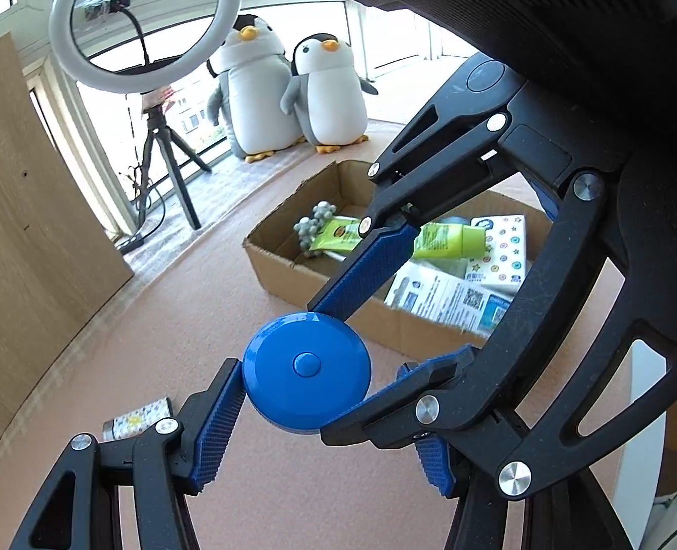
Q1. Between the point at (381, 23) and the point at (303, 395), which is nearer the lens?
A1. Looks like the point at (303, 395).

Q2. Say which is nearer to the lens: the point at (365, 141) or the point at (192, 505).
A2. The point at (192, 505) is closer.

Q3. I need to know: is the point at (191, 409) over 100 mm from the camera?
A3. No.

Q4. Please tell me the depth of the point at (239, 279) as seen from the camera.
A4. About 298 mm.

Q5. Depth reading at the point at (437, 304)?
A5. Maybe 211 mm.

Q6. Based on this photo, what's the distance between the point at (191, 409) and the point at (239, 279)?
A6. My estimate is 230 mm.

